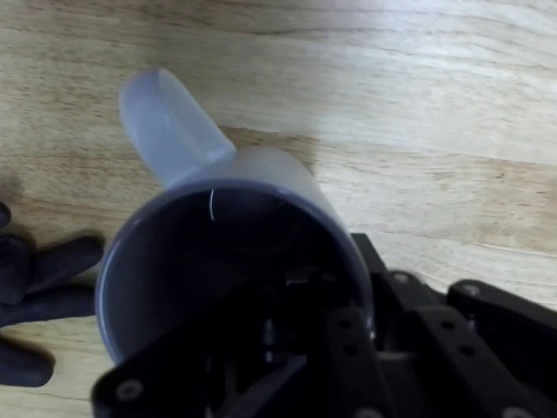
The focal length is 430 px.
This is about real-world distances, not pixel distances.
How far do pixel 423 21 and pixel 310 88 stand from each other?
0.221ft

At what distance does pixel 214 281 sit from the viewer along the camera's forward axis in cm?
21.0

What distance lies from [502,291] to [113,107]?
211mm

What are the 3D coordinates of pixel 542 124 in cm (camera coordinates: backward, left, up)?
(-24.1, -14.6, 4.7)

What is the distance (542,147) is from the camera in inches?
9.63

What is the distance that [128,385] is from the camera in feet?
0.28

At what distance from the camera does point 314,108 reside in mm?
239

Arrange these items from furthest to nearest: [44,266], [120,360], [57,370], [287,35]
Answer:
[57,370] > [44,266] > [287,35] > [120,360]

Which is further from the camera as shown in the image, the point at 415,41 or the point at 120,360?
the point at 415,41

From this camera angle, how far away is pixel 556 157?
0.25m

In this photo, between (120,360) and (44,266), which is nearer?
(120,360)

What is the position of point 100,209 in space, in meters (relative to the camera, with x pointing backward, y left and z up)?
(-0.255, 0.108, -0.001)

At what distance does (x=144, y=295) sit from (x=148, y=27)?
0.15 meters

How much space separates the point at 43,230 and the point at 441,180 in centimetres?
24.2

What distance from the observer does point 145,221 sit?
12.6 cm

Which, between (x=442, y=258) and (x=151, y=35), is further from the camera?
(x=442, y=258)

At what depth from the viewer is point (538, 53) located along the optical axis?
0.23 metres

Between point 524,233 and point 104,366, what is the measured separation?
0.927ft

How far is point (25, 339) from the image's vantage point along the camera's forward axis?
0.28 metres

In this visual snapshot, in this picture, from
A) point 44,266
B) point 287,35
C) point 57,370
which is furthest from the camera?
point 57,370

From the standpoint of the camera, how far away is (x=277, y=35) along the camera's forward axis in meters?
0.23

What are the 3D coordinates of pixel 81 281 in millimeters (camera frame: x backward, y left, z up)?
(-268, 126, -46)

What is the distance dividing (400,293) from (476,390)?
46 mm
